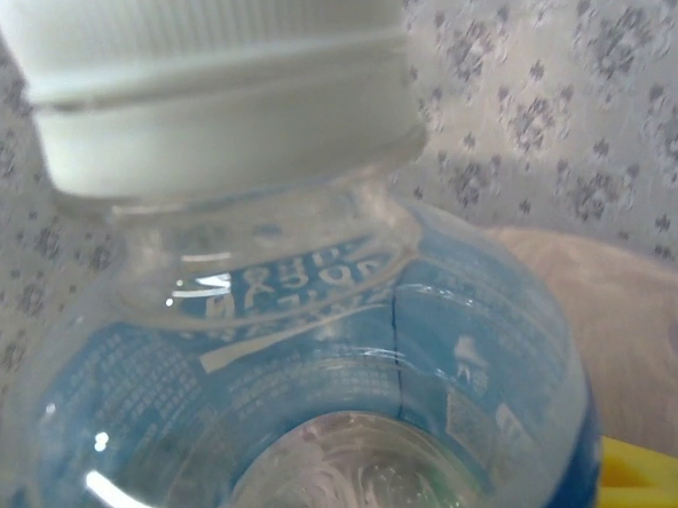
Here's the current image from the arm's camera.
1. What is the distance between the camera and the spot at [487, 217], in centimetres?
47.8 cm
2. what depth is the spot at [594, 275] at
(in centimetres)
34.2 cm
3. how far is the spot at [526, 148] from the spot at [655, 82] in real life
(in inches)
4.2 in
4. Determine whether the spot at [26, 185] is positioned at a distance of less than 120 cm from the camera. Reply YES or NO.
YES
